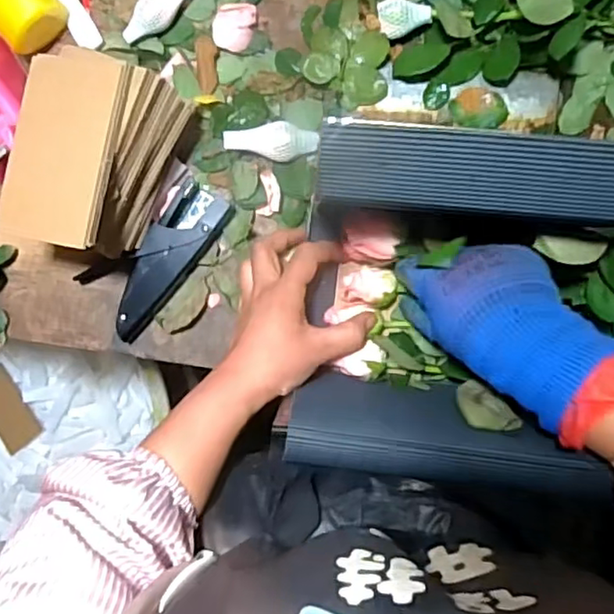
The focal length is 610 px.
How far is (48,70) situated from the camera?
0.440 metres

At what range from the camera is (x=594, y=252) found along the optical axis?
414 mm

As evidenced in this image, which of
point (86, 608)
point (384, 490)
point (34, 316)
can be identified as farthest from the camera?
point (34, 316)

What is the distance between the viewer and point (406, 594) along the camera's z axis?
26.3 centimetres

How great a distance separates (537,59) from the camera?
0.514 metres

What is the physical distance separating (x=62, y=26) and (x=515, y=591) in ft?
1.791

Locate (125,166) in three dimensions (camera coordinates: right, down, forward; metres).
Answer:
(-0.140, -0.108, 0.453)

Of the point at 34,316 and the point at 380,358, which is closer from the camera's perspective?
the point at 380,358

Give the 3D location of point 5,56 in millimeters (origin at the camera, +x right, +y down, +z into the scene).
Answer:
(-259, -216, 495)

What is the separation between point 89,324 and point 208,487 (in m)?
0.221

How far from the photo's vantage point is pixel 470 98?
51.4 cm

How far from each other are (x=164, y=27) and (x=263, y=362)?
0.311 metres

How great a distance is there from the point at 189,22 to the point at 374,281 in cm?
28.3

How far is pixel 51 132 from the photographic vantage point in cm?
43.8

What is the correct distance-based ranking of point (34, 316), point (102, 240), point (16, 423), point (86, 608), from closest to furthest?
1. point (86, 608)
2. point (102, 240)
3. point (34, 316)
4. point (16, 423)

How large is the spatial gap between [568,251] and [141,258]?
0.339m

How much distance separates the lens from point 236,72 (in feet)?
1.739

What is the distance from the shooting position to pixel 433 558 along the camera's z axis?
0.323m

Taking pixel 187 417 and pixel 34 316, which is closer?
pixel 187 417

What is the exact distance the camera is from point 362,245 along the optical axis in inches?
19.05

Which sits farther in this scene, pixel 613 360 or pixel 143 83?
pixel 143 83

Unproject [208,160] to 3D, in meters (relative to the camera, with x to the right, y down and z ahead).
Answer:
(-0.090, -0.133, 0.536)

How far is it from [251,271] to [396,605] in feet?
1.000
